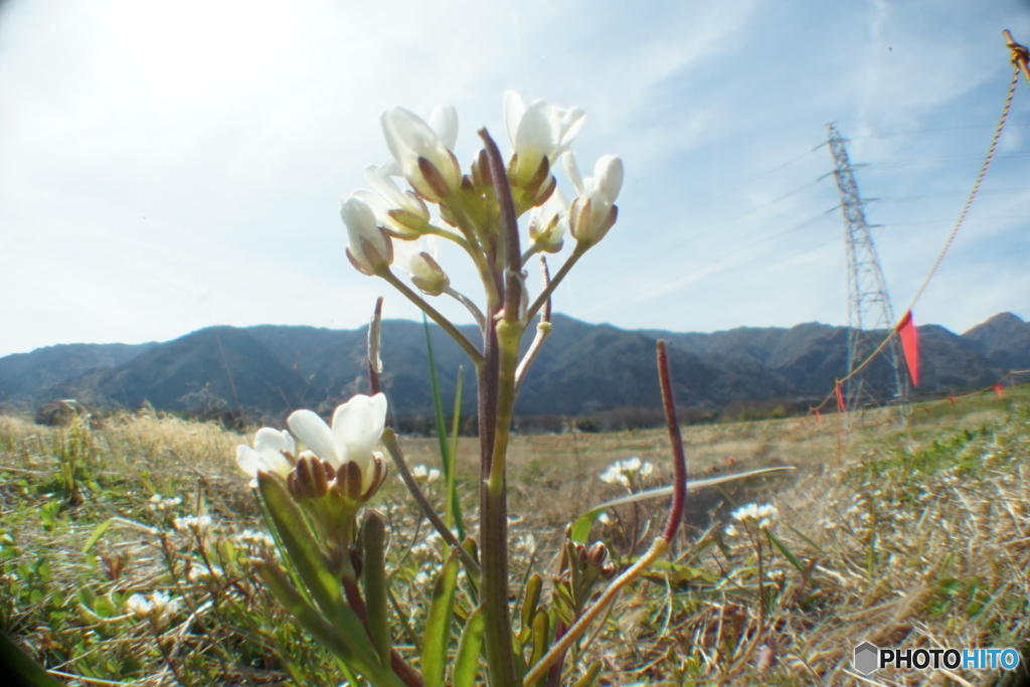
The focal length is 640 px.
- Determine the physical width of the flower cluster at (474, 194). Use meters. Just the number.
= 0.016
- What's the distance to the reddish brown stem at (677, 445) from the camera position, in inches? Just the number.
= 2.0
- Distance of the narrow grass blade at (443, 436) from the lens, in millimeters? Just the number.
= 66
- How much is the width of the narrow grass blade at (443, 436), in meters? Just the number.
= 0.002
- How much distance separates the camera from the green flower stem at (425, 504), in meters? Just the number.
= 0.048
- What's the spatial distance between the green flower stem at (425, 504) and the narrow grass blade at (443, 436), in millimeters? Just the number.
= 18
